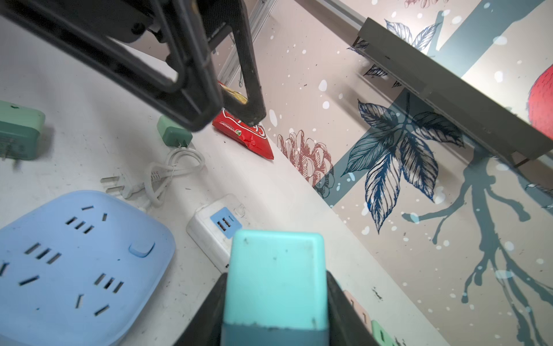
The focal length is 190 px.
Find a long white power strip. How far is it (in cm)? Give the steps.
Position in the image: (212, 227)
Edge pixels: (201, 249), (248, 210)
Size in pixels = sqrt((248 - 201)^2 + (249 - 210)^2) = 61 px
Actual size: about 7.8 cm
Distance from the camera = focal length * actual size / size in pixels = 190 * 7.8 / 61 = 24.3 cm
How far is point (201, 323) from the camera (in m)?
0.064
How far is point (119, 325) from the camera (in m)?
0.124
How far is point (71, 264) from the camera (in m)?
0.128
